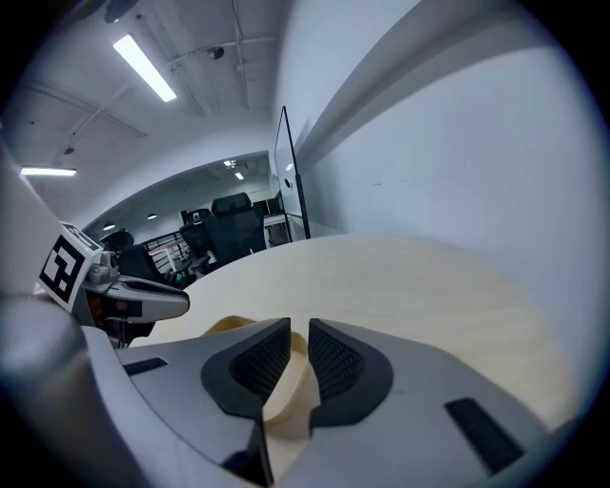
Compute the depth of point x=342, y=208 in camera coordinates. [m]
1.14 m
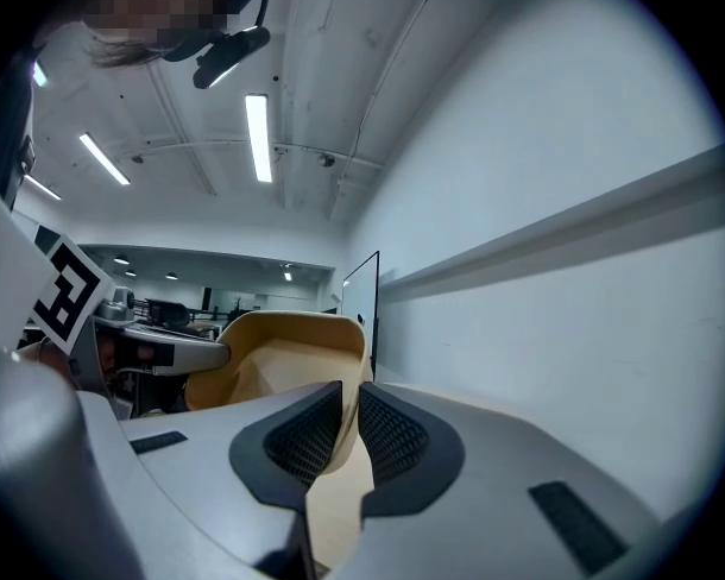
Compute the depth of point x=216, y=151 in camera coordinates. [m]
1.82 m
